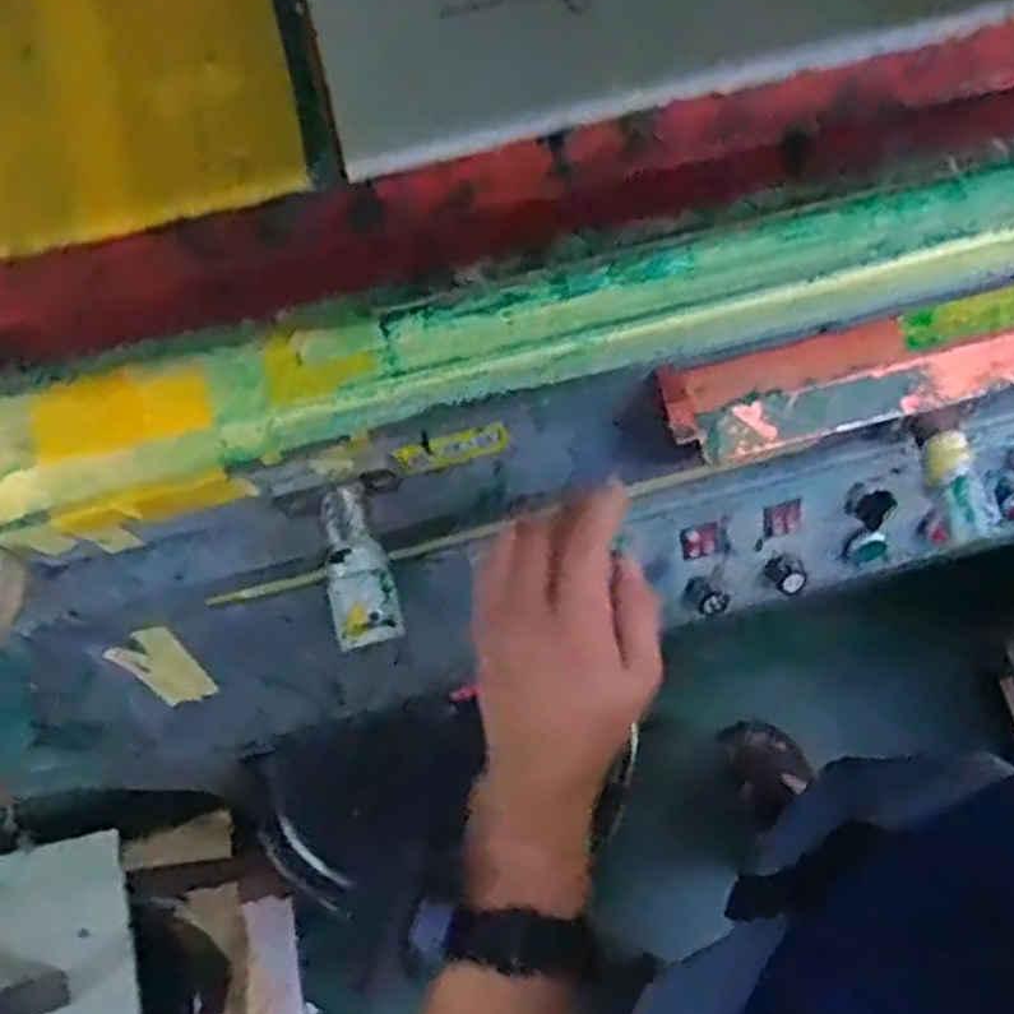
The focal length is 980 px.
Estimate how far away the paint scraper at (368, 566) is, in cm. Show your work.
Endpoints: (337, 486), (374, 645)
True size ≈ 8.7 cm
Apparent size = sqrt((374 - 337)^2 + (645 - 486)^2) = 163 px
Distance from the camera = focal length * true size / apparent size = 980 * 8.7 / 163 = 52.3 cm
